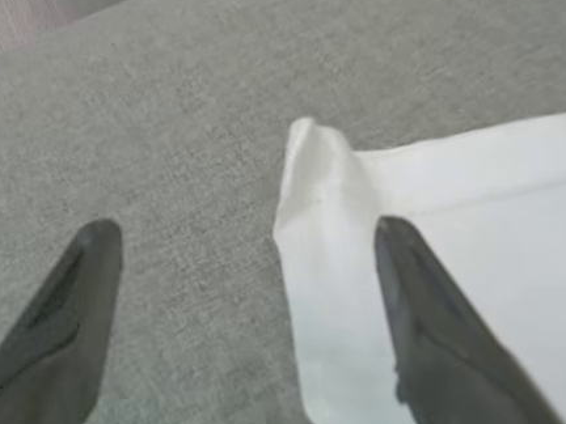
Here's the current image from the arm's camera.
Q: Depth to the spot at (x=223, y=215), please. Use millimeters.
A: 150 mm.
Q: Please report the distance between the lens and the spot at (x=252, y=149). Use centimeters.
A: 16.1 cm.
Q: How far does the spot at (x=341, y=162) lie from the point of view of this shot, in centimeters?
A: 14.9 cm.
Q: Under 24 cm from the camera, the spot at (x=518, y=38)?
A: Yes.
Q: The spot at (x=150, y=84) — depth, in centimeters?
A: 17.9 cm.
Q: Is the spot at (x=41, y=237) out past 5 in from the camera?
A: Yes.
